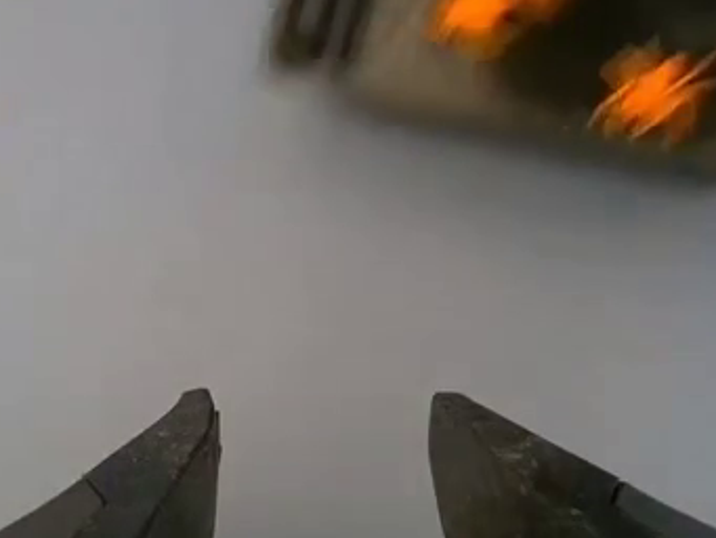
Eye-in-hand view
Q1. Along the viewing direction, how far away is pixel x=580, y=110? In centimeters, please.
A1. 24.1 centimeters.

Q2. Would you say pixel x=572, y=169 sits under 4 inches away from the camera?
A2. Nope.

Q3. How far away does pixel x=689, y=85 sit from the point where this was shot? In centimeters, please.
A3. 24.0 centimeters.

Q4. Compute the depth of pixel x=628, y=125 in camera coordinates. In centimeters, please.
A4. 23.8 centimeters.

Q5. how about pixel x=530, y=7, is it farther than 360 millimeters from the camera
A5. Nope.

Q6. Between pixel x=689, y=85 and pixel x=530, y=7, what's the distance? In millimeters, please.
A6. 56 millimeters.

